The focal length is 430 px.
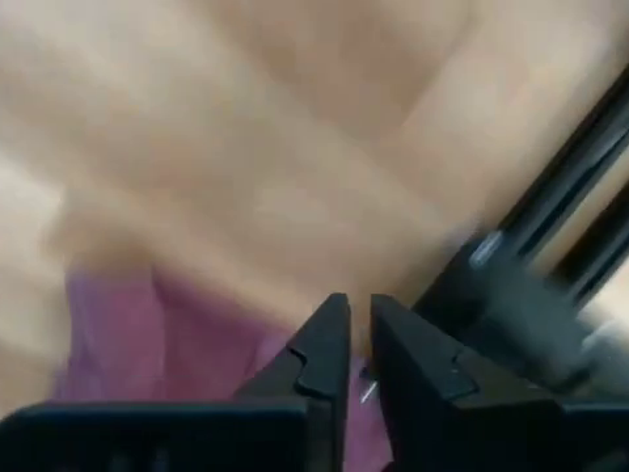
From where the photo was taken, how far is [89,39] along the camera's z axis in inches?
7.65

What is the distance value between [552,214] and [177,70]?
0.739 ft

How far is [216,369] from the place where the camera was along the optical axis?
0.26 meters

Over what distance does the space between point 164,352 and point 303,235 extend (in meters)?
0.11

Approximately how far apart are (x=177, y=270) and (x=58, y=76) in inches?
4.26

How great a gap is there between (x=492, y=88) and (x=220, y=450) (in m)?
0.25

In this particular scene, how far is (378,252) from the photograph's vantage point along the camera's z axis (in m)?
0.26

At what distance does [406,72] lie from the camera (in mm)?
226

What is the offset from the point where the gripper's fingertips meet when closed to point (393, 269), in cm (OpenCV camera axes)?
(3.5, 0.1, 15.2)

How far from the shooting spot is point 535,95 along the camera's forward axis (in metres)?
0.24

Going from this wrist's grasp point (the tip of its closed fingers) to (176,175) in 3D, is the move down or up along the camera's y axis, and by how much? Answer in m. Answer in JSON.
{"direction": "up", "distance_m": 0.050}

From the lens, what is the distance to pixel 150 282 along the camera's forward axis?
9.21 inches

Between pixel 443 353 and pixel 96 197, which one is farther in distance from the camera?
pixel 96 197

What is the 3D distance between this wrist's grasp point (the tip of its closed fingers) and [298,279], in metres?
0.14

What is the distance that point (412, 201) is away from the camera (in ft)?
0.82

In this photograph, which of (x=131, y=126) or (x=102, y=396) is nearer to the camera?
(x=131, y=126)

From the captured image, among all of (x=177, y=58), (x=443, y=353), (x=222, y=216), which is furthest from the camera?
(x=222, y=216)

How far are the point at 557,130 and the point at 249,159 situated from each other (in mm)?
184

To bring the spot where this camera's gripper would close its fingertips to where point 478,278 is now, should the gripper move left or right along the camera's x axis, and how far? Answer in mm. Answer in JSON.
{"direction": "right", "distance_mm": 83}

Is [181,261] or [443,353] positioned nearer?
[443,353]

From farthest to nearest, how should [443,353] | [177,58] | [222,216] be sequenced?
[222,216] > [177,58] > [443,353]

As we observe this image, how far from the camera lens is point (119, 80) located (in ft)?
0.66

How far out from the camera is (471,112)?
23.9 cm

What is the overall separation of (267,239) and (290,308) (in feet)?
0.15

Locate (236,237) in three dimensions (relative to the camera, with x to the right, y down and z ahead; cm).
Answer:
(-4.3, 0.1, 23.5)

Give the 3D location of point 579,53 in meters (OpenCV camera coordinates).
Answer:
(0.153, -0.105, 0.241)

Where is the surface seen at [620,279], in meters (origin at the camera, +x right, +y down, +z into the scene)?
(0.216, 0.031, 0.293)
